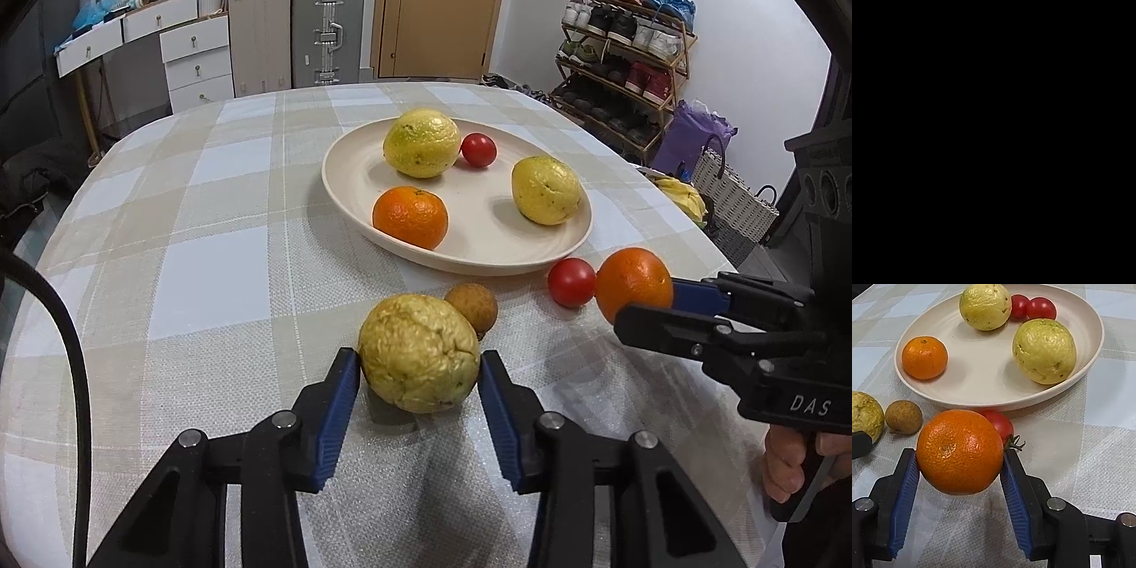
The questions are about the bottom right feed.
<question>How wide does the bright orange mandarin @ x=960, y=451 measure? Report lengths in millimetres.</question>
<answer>41</answer>
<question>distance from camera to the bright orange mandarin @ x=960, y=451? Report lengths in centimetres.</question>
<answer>10.9</answer>
